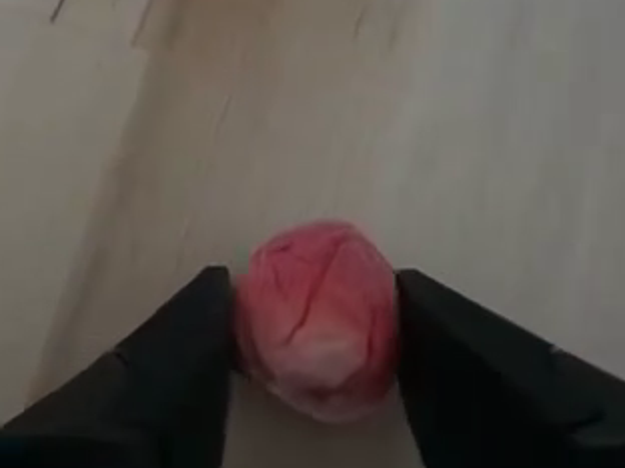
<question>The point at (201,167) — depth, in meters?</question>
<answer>0.110</answer>
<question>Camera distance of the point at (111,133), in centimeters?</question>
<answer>11.0</answer>
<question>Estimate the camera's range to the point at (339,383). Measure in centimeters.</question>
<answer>9.0</answer>
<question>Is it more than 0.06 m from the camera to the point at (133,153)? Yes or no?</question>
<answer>Yes</answer>
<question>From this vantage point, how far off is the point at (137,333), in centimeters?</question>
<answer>8.0</answer>
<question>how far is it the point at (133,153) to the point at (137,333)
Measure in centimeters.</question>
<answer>4.1</answer>
